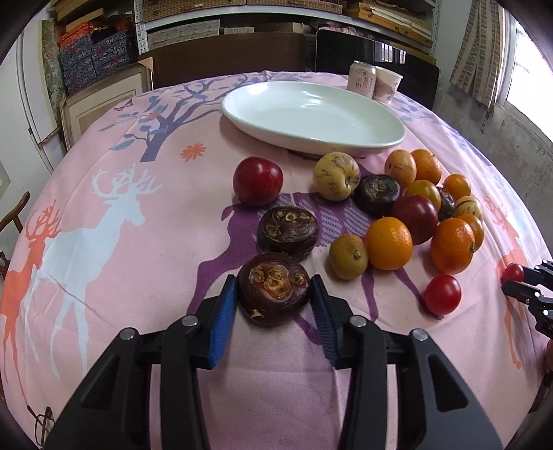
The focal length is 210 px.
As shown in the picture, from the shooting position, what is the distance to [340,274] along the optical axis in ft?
0.416

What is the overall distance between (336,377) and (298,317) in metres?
0.044

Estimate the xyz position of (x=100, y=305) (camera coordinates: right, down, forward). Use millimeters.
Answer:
(-124, 56, 104)

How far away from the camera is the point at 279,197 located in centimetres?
18.2

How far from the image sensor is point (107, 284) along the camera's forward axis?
0.380ft

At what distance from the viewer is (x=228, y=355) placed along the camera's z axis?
10.2 cm

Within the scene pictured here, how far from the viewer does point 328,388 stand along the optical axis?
90mm

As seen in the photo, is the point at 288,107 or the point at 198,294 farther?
the point at 288,107

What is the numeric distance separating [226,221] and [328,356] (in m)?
0.122

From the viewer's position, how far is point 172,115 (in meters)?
0.302

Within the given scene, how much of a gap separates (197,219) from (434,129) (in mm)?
478

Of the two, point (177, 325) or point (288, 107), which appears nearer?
point (177, 325)

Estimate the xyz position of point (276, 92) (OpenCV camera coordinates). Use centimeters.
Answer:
(0.1, -23.0, 32.2)

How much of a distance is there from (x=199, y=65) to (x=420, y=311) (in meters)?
1.231

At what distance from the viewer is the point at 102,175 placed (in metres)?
0.192

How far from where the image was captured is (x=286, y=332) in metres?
0.113

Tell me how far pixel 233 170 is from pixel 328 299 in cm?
15.6

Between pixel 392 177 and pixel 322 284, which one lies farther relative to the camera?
pixel 392 177

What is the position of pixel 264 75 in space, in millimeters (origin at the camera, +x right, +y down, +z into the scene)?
(-31, -397, 466)

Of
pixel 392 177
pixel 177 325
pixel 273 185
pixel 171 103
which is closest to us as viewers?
pixel 177 325

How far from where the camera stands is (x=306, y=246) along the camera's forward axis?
13.4cm

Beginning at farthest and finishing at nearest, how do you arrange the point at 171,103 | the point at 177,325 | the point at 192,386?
1. the point at 171,103
2. the point at 177,325
3. the point at 192,386

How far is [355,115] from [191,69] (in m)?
0.981
